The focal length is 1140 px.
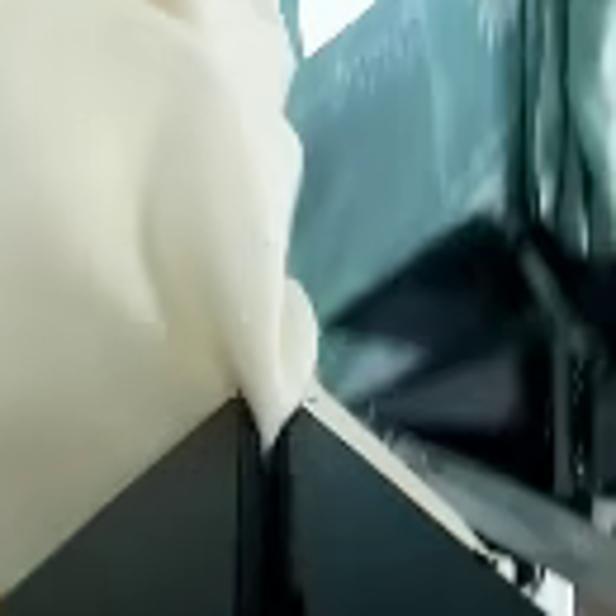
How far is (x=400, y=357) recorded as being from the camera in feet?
1.85

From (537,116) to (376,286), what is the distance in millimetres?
233

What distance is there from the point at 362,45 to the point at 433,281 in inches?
6.19

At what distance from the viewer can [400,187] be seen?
52.9 centimetres

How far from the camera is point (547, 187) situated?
730mm

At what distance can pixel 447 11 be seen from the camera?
545mm

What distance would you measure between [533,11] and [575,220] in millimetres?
163

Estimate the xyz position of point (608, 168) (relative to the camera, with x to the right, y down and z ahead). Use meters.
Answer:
(0.197, -0.092, 0.747)

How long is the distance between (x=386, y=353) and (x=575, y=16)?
29.4 cm

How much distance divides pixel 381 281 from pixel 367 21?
122 millimetres

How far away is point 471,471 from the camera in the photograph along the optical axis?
1.904 ft

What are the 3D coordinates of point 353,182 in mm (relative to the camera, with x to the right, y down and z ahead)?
(19, -53, 480)

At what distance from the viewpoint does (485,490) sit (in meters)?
0.57

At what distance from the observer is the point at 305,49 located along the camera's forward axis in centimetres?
42.4

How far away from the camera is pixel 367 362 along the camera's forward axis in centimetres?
52.6

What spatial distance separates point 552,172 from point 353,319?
285mm

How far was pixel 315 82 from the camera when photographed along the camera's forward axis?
1.424 feet

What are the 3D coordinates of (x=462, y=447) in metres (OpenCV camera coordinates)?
(0.080, 0.073, 0.597)
